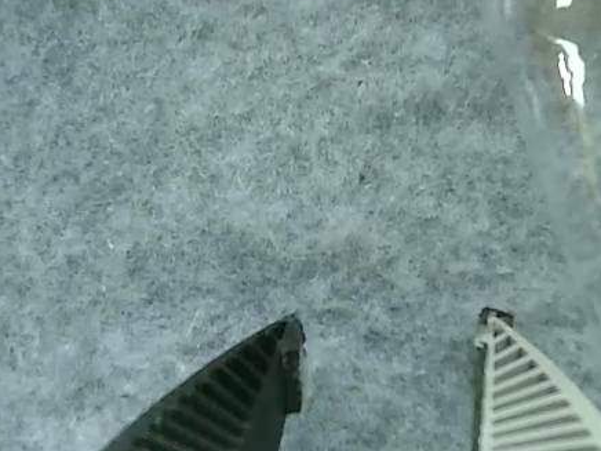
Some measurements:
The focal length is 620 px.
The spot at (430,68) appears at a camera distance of 13.3 centimetres.
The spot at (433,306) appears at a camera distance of 12.8 centimetres.
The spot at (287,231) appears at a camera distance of 13.8 centimetres.
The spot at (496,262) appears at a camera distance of 12.5 centimetres.
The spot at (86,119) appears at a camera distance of 15.5 centimetres.
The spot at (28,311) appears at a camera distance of 15.5 centimetres.
